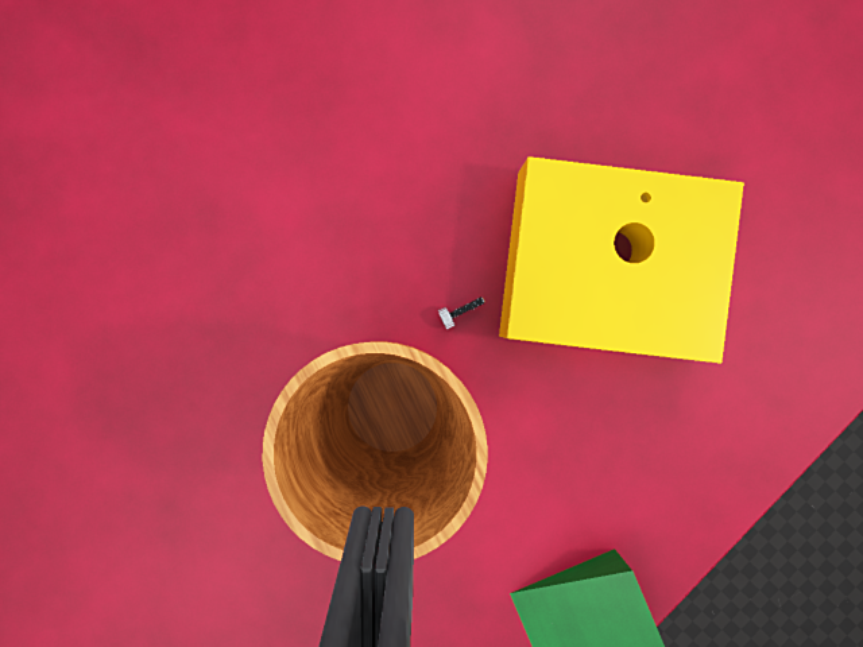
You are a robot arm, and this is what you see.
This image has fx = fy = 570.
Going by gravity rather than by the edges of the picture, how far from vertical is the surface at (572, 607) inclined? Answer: 66°.
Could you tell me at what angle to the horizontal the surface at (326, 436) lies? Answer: 82°.
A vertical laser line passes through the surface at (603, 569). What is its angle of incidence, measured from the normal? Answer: 89°.
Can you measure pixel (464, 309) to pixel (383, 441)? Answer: 87mm.
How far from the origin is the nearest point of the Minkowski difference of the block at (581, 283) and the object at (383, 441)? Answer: 39mm.
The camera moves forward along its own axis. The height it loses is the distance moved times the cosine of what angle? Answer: 1°.
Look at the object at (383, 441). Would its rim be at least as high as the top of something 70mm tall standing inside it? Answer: Yes.
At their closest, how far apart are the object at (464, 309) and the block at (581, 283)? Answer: 11mm.
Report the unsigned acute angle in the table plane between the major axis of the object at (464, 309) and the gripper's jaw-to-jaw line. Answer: 27°.
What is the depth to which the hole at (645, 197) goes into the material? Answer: 5mm.
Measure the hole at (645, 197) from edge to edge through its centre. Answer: 6mm.
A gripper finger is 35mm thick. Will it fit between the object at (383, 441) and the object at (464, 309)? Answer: No.
